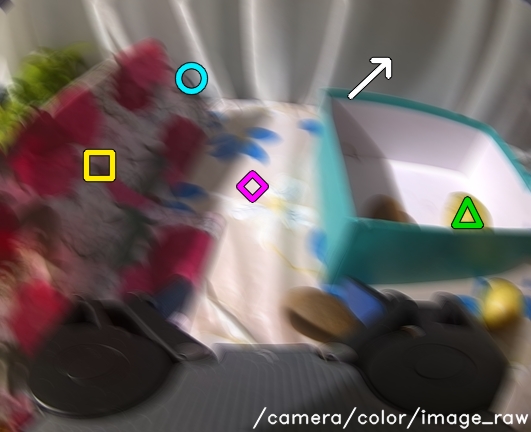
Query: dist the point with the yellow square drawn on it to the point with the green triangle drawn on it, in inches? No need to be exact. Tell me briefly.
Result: ~17 inches
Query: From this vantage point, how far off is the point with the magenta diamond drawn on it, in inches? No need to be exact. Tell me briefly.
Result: Approximately 13 inches.
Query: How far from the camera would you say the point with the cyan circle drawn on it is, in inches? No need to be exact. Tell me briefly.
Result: That's 17 inches.
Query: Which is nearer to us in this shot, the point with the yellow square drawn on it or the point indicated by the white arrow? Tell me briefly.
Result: The point with the yellow square drawn on it, by the look of it.
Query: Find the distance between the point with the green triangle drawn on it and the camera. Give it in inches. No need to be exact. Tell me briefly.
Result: It's about 9 inches away.
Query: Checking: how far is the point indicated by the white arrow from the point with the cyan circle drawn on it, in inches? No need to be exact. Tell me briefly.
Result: Around 15 inches.
